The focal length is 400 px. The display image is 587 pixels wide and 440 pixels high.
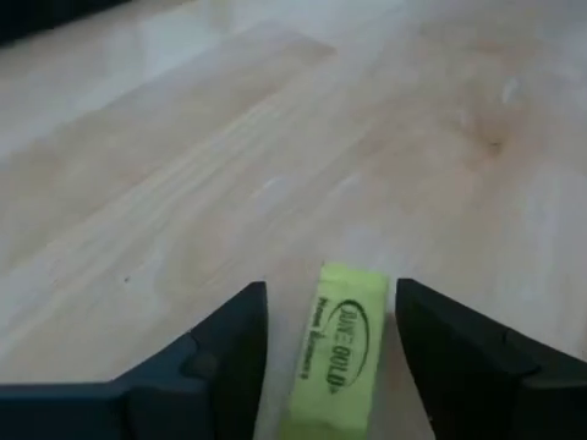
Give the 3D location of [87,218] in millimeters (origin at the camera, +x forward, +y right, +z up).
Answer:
(120, -63, 1)

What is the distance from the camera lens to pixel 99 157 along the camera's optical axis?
13.6 cm

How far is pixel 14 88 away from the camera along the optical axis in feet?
0.513

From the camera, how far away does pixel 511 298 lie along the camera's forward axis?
0.112m

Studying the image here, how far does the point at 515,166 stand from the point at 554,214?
2.3 cm

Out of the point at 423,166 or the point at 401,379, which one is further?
the point at 423,166

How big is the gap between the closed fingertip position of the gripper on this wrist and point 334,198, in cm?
3.5

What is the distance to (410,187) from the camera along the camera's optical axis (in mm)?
137

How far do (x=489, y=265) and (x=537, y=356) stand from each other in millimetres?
59

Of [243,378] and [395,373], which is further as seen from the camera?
[395,373]

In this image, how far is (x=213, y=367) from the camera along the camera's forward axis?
6.2cm

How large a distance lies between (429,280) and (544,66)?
0.477 ft

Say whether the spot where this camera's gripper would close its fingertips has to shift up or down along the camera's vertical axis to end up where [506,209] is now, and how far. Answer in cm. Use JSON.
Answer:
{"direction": "up", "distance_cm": 2.4}

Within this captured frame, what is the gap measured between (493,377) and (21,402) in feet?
0.208

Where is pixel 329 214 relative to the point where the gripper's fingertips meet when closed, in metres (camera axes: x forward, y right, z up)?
(0.018, 0.002, 0.022)

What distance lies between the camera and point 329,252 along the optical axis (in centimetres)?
11.8

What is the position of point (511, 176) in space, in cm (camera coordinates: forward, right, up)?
(14.3, 7.9, 1.6)

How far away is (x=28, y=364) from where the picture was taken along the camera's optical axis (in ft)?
0.305

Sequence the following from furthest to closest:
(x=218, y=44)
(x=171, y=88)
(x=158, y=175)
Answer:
(x=218, y=44)
(x=171, y=88)
(x=158, y=175)

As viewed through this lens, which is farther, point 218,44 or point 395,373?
point 218,44

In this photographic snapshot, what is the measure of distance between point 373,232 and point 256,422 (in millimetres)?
64

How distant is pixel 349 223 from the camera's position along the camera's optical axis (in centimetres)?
12.6

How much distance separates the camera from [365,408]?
3.47 inches

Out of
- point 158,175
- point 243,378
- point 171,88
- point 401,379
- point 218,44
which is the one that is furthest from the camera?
point 218,44

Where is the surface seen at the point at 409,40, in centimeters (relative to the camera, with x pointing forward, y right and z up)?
(19.8, 5.8, 9.0)

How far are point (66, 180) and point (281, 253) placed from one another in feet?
0.248

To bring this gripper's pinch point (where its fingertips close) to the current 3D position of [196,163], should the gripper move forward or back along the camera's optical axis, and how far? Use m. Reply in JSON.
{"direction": "forward", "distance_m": 0.028}
